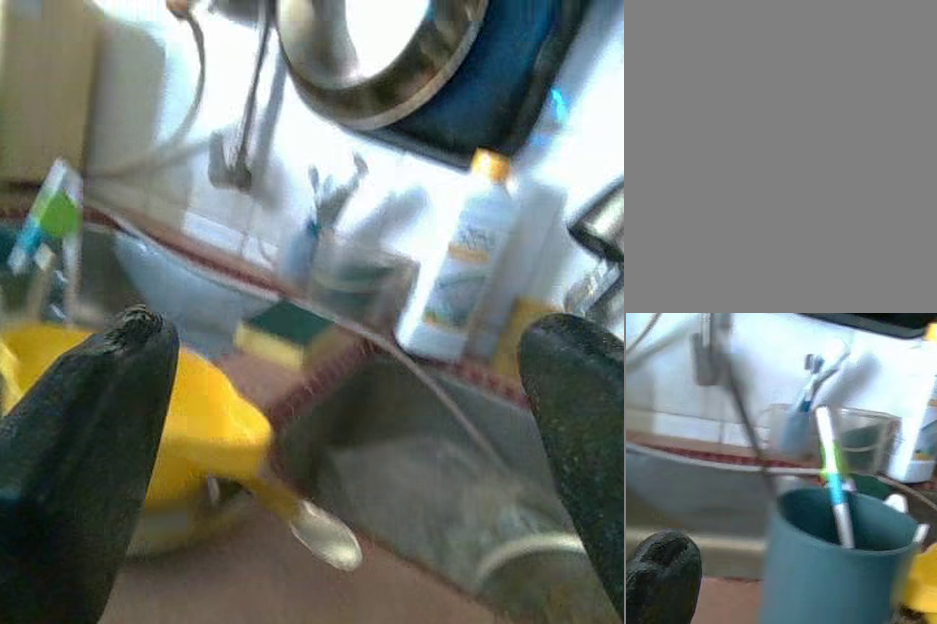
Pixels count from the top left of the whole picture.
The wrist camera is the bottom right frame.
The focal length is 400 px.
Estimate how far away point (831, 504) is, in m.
0.249
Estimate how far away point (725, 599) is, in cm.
28.4
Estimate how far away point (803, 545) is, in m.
0.192
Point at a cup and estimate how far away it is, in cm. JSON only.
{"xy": [828, 588], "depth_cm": 19.6}
